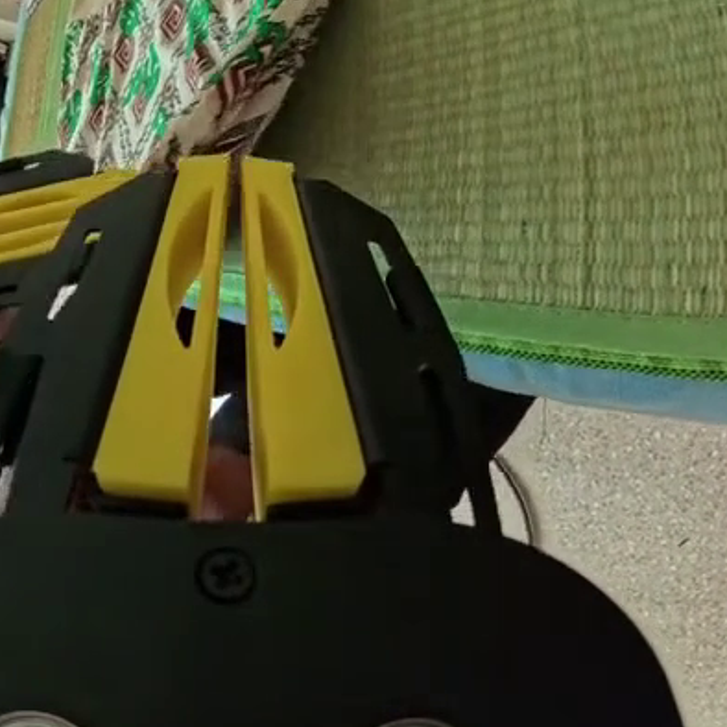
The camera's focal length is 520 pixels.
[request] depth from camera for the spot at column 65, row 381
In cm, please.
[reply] That's 6.7 centimeters.
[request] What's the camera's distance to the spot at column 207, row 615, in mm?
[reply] 51 millimeters, roughly.
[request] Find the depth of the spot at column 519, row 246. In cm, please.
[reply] That's 22.3 centimeters.
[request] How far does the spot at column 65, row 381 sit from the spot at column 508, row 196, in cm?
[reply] Around 20.4 centimeters.
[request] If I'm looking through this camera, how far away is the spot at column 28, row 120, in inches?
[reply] It's 30.3 inches away.
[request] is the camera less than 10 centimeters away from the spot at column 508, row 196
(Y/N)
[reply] N
